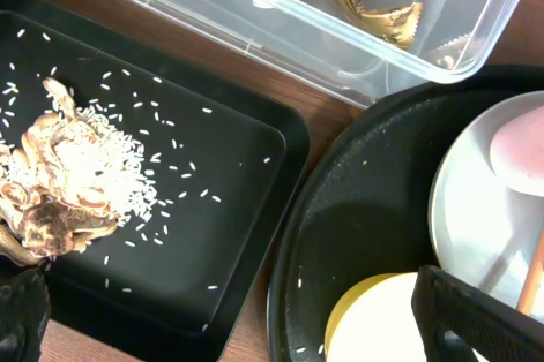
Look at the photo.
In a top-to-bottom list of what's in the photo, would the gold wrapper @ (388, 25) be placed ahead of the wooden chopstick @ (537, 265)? Yes
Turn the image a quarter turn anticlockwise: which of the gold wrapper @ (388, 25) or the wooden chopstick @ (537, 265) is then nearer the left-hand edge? The gold wrapper
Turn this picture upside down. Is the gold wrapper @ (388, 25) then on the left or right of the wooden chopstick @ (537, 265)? Right
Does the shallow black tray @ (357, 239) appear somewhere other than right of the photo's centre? No
